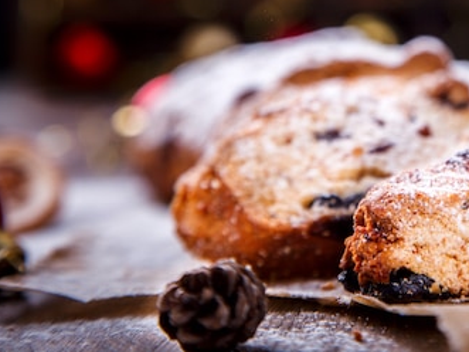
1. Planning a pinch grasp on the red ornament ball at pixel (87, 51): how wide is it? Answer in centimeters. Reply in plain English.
For the red ornament ball at pixel (87, 51), the width is 3.5 cm.
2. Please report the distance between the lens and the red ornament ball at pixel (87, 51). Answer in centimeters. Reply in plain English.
The camera sees the red ornament ball at pixel (87, 51) at a depth of 72.7 cm.
